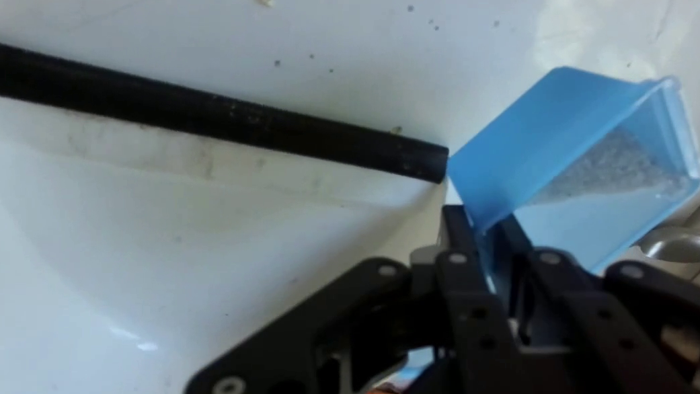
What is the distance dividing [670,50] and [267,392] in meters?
0.227

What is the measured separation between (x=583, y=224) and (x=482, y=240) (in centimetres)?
4.8

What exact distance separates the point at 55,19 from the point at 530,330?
0.609 feet

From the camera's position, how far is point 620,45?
208 mm

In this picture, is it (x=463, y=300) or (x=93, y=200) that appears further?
(x=93, y=200)

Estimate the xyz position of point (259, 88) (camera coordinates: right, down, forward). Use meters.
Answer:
(-0.037, -0.045, 0.206)

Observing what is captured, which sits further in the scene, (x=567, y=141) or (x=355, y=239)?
(x=355, y=239)

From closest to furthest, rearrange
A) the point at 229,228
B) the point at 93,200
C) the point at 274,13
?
the point at 274,13
the point at 93,200
the point at 229,228

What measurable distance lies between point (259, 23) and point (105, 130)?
0.076 metres

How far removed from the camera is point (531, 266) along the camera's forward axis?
12.2 centimetres

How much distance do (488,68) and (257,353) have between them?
6.43 inches

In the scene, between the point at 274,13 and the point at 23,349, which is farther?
the point at 23,349

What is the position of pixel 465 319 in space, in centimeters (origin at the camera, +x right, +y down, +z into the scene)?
(2.2, 2.4, 9.5)

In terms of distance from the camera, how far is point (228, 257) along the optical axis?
0.273 m

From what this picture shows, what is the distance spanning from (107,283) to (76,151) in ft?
0.300

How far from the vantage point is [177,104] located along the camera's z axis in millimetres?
202

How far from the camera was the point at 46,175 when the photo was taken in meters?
0.219

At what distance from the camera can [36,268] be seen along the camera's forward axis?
251 mm

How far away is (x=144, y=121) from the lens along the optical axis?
0.203 m

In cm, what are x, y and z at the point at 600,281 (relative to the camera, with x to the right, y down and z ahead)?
(6.3, 2.1, 12.0)

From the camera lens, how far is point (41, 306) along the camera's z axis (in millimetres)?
254

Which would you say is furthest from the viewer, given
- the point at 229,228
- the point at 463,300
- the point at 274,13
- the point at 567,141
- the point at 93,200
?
the point at 229,228

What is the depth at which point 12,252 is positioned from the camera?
23.7 cm
